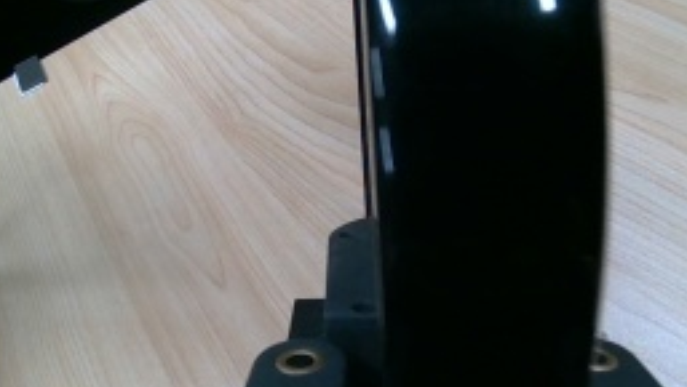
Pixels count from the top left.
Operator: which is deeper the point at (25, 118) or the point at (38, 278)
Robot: The point at (25, 118)
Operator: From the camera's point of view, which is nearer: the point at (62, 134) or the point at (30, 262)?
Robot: The point at (30, 262)
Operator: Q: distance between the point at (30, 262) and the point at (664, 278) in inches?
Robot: Approx. 12.8 in
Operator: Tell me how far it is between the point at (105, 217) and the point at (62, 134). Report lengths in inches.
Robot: Approx. 4.1 in
